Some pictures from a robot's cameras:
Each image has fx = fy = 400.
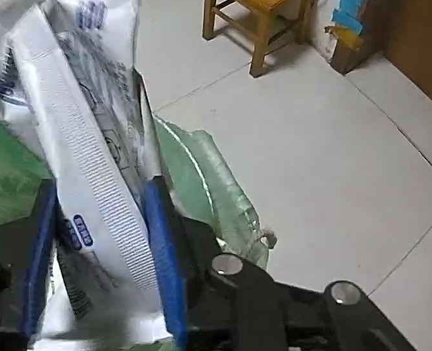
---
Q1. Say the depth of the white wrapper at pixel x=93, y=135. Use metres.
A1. Around 0.112 m

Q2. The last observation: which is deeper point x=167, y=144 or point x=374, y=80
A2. Point x=374, y=80

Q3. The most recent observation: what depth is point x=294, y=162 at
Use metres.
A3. Around 1.063 m

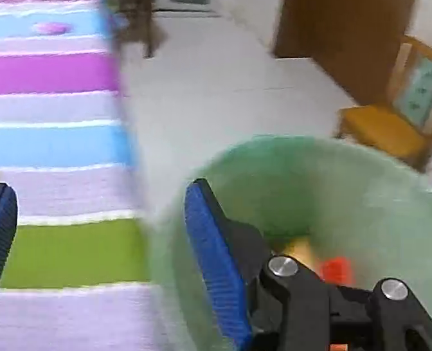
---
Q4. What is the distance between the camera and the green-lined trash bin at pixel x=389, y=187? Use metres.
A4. Around 0.303 m

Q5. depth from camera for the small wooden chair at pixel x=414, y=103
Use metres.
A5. Around 1.190 m

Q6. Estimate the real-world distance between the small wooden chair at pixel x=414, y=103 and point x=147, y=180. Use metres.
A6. Around 0.921 m

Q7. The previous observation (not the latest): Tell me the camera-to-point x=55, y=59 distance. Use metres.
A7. Around 0.113 m

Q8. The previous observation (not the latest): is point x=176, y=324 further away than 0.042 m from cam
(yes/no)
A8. Yes

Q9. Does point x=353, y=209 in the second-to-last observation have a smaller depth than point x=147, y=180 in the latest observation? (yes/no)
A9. Yes

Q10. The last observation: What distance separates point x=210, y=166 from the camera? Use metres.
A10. Around 0.272 m

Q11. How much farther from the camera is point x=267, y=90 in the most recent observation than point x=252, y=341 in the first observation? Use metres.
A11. 1.707 m

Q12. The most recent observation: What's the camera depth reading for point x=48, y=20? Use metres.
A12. Around 0.393 m

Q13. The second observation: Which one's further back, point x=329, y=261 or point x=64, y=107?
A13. Point x=329, y=261

